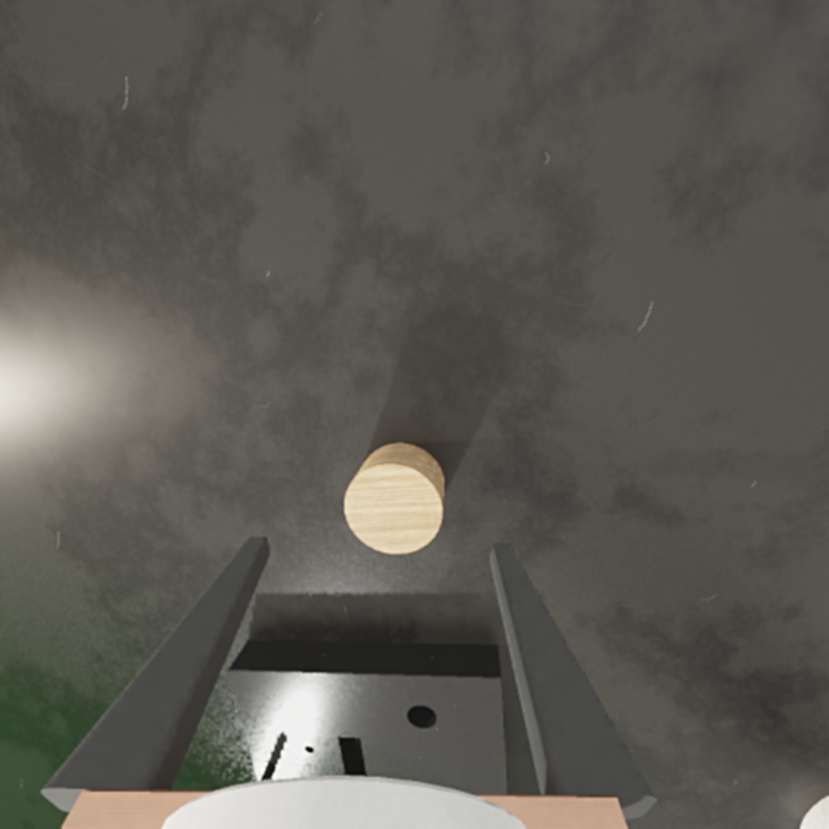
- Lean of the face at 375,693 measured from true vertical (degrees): 90°
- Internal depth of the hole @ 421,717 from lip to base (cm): 1.2 cm
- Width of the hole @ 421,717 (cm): 1.8 cm
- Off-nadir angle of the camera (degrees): 16°
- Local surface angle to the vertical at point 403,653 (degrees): 0°
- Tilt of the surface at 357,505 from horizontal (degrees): 0°
